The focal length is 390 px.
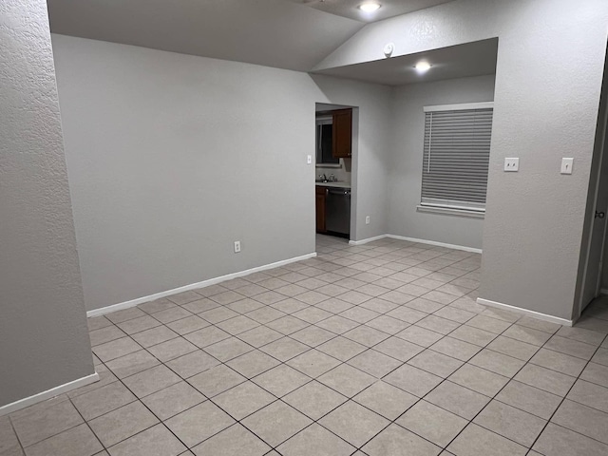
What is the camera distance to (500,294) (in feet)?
11.3

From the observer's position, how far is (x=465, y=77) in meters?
5.07

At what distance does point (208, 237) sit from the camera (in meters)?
4.06

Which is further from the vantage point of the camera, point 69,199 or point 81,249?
point 81,249

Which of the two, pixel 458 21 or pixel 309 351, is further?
pixel 458 21

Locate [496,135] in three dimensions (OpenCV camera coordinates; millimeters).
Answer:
(1607, -774, 3271)

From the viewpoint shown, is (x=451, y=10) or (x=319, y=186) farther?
(x=319, y=186)

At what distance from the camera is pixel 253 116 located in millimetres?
4250

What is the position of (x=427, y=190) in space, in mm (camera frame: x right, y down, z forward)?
(1820, -551, 5750)

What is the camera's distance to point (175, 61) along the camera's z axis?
3.57 metres

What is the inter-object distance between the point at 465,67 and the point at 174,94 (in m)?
3.21

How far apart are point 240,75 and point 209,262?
1.98 m

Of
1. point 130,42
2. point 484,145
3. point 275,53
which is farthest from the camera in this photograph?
point 484,145

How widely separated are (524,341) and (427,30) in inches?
107

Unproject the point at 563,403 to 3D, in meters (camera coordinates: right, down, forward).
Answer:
(1.45, 0.98, 2.18)

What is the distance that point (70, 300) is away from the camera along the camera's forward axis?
229 centimetres

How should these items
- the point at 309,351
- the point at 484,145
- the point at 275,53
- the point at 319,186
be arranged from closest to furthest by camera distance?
the point at 309,351 < the point at 275,53 < the point at 484,145 < the point at 319,186

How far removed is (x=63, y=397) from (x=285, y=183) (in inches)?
122

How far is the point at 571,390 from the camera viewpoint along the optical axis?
2.29 meters

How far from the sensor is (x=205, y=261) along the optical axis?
4078 millimetres

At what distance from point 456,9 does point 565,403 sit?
3.03 m

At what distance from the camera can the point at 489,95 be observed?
491cm

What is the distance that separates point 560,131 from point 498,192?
0.64 meters
